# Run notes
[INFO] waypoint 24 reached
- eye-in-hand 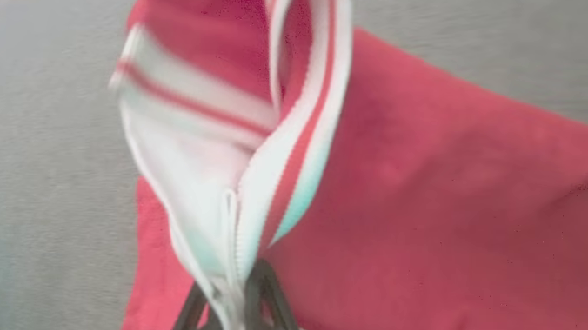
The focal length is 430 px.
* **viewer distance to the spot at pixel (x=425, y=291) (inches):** 6.4
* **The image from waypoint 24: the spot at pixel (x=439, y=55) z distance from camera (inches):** 9.2
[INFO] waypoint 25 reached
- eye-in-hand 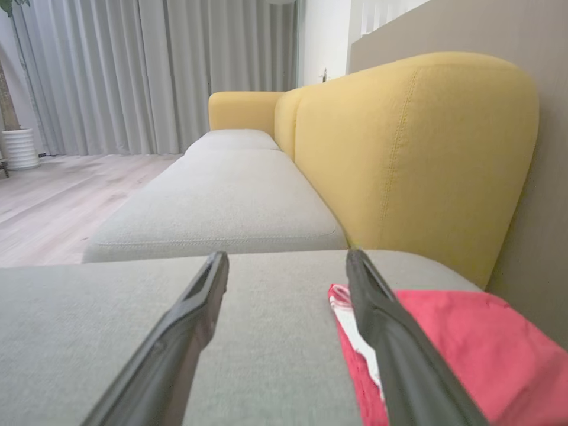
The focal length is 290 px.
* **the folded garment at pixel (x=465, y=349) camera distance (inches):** 9.2
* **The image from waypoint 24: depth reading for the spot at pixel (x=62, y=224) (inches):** 11.3
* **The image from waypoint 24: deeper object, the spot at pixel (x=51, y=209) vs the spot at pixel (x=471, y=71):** spot at pixel (x=51, y=209)
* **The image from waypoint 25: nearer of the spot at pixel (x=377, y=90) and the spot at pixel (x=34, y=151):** spot at pixel (x=377, y=90)
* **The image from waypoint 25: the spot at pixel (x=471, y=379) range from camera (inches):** 8.1
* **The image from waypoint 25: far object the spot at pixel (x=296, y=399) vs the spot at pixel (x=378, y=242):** spot at pixel (x=378, y=242)
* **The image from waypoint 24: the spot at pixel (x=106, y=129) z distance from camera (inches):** 12.1
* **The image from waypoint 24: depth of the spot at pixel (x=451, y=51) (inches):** 9.1
